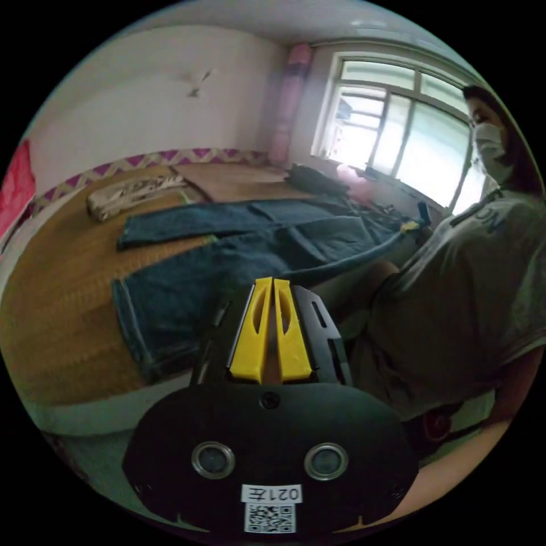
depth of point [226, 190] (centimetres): 65.9
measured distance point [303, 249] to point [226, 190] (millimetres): 524
